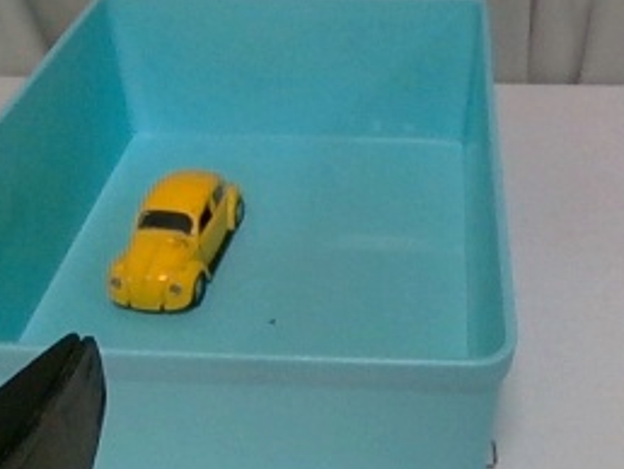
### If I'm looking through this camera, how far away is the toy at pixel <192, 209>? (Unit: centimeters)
48.1 centimeters

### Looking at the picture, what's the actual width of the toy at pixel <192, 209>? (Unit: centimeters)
4.3 centimeters

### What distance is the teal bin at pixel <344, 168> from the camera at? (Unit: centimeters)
60.1 centimeters

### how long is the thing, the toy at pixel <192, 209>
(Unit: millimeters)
79 millimeters

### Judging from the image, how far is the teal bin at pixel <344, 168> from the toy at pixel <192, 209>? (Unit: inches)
5.5 inches

